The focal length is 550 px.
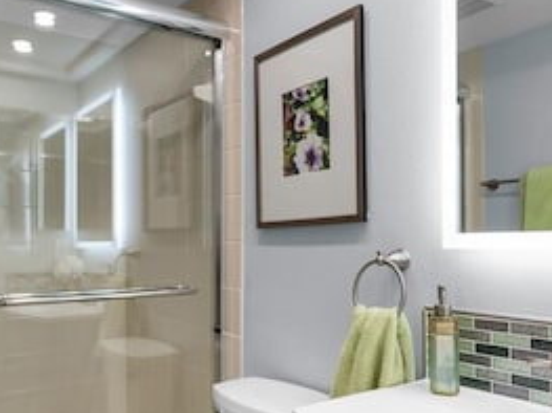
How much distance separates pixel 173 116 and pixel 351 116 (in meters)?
0.70

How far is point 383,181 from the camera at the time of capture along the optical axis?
4.80 ft

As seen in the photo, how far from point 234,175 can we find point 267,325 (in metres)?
0.55

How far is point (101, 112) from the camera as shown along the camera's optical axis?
1807 mm

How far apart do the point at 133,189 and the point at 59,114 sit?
0.33m

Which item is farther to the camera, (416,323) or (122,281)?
(122,281)

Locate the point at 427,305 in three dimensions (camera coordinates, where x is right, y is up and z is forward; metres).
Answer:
(0.35, -0.24, 1.31)

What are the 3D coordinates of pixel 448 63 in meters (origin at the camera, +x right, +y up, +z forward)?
(0.37, 0.31, 1.33)

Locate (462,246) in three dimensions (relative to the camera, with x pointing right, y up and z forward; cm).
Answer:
(41, -10, 127)

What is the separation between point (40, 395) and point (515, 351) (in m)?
1.38

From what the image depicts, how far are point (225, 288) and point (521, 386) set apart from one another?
1066 mm

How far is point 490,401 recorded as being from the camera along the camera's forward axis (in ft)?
3.70

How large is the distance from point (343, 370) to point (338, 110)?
0.70 m

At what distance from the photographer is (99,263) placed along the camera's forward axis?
175 cm

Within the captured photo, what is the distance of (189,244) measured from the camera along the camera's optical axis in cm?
195

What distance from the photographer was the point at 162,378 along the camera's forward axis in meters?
1.88

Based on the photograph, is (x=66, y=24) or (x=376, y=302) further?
(x=66, y=24)

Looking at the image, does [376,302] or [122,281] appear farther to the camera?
[122,281]

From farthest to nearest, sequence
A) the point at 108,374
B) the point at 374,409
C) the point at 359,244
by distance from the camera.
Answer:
1. the point at 108,374
2. the point at 359,244
3. the point at 374,409

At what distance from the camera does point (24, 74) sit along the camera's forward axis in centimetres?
169

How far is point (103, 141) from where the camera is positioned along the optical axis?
1.80 metres

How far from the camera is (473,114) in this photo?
1291mm

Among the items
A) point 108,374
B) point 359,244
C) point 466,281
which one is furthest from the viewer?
point 108,374
